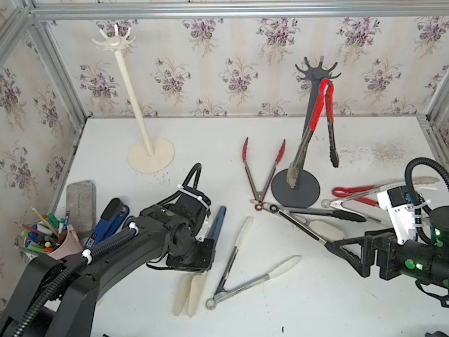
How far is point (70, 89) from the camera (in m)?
1.15
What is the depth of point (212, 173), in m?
1.09
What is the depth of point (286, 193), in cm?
104.2
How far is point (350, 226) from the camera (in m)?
0.98
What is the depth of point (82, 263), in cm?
47.7
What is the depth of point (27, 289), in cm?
44.4
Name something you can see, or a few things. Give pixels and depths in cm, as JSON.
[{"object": "cream utensil rack stand", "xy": [147, 154], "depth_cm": 112.1}, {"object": "grey whiteboard eraser", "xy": [80, 197], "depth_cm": 99.6}, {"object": "cream tipped steel tongs", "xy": [221, 293], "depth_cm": 84.5}, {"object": "red tipped steel tongs", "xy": [258, 194], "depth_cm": 102.5}]
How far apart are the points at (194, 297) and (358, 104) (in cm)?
81.5
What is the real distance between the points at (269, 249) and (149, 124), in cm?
61.4
